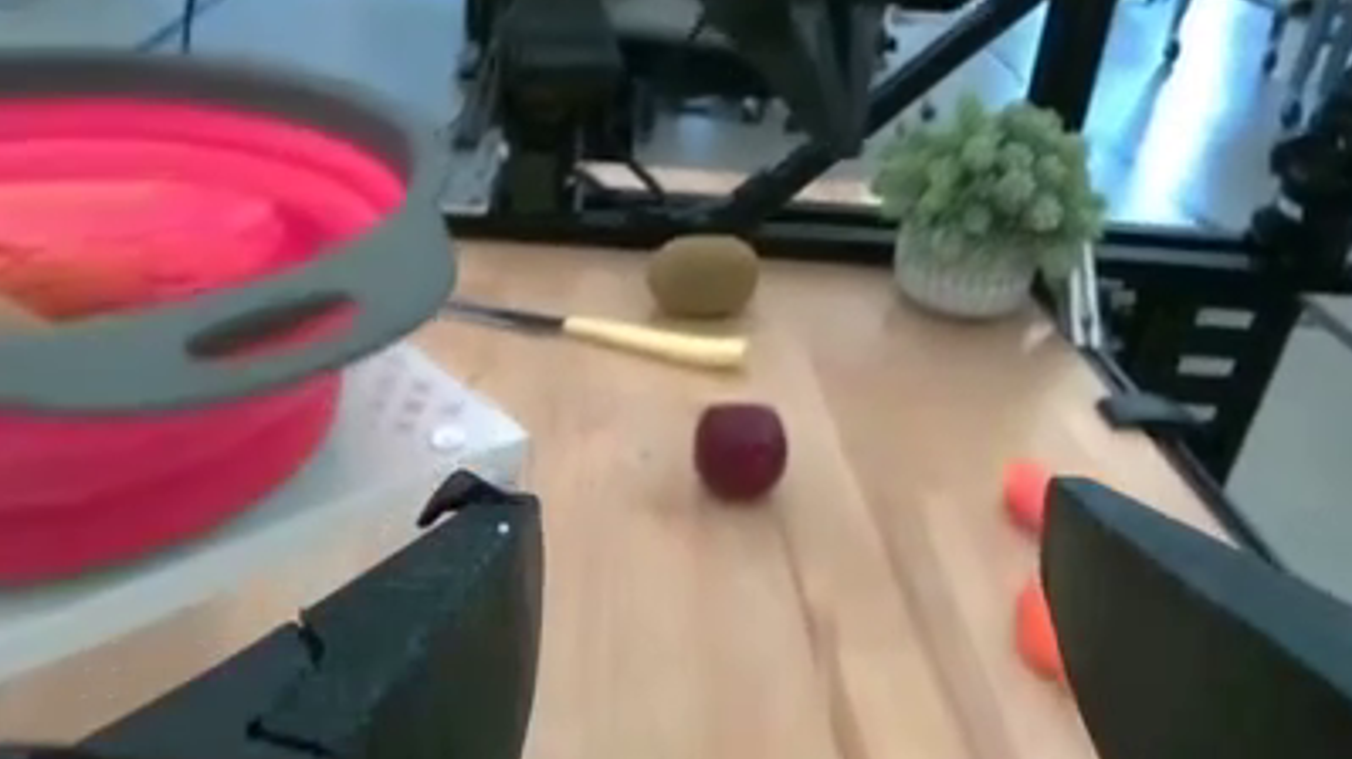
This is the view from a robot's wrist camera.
From the image, the width of the dark red ball located at x=740, y=448 is estimated at 0.043 meters.
From the look of it, the dark red ball located at x=740, y=448 is 0.517 meters from the camera.
